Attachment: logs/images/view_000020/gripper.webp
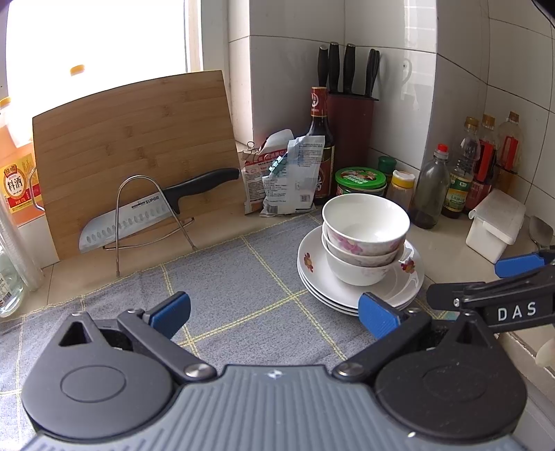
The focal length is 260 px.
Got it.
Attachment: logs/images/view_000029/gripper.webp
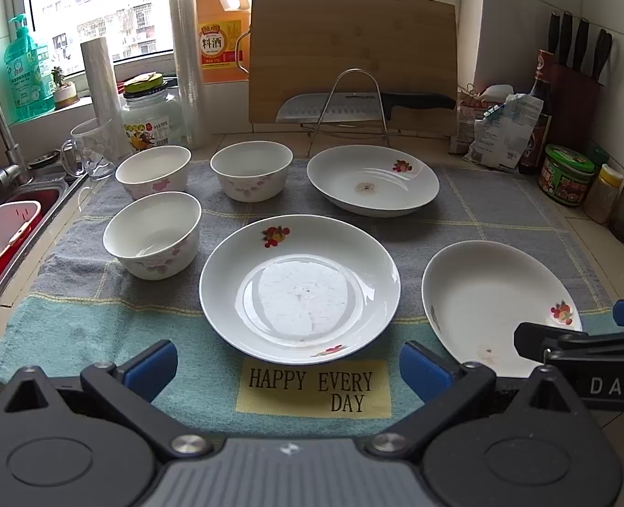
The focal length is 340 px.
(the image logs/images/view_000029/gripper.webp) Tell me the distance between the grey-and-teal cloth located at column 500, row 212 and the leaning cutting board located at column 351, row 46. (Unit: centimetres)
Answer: 34.5
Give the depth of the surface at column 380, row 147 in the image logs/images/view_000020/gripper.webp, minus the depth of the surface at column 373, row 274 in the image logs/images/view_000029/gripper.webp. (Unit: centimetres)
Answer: 20.8
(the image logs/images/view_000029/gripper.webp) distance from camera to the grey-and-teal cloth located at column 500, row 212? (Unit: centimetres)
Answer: 44.5
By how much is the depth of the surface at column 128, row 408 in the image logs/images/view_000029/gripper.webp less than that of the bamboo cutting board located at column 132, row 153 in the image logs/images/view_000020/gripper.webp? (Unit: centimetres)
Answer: 28.3
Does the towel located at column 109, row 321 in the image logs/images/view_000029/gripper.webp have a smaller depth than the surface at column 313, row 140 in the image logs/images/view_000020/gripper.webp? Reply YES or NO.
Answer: YES
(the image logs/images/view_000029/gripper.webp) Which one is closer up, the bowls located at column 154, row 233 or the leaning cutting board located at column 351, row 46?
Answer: bowls
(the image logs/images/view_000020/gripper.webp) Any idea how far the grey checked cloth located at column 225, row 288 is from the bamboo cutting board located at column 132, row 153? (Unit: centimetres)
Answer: 25.6
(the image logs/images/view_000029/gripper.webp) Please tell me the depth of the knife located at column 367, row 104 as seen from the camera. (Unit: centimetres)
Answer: 50.1
